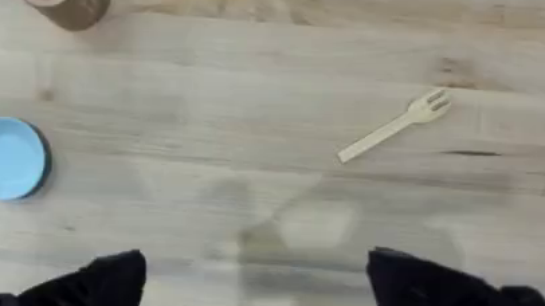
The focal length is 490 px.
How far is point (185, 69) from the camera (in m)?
0.466
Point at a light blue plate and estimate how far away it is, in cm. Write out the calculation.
Pixel: (3, 153)
Edges: (6, 118), (6, 199)
Size in pixels = 199 - 118 = 81 px
True size ~ 7.7 cm
Distance = focal length * true size / size in pixels = 490 * 7.7 / 81 = 46.6 cm
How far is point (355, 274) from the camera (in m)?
0.467
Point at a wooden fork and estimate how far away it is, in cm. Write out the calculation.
Pixel: (430, 106)
Edges: (340, 152), (448, 98)
Size in pixels = sqrt((448 - 340)**2 + (152 - 98)**2) = 121 px
True size ~ 11.1 cm
Distance = focal length * true size / size in pixels = 490 * 11.1 / 121 = 45.0 cm
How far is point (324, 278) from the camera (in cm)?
47.0
